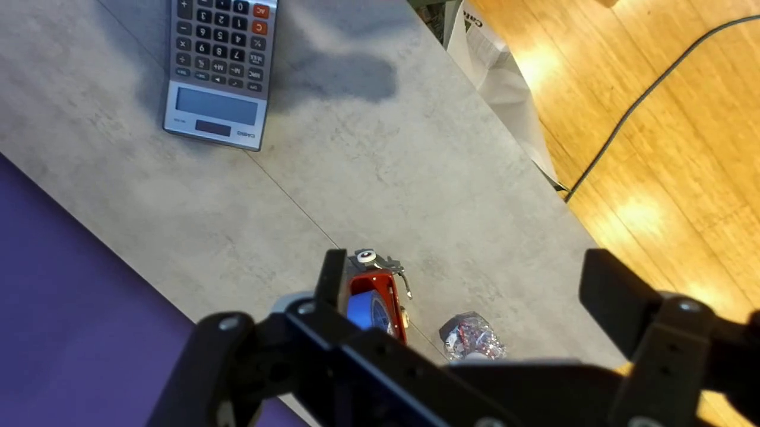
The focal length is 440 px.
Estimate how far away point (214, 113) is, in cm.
44.5
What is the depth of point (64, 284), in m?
0.506
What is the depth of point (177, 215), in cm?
51.3
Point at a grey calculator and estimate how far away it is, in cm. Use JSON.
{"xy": [222, 28], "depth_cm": 41.2}
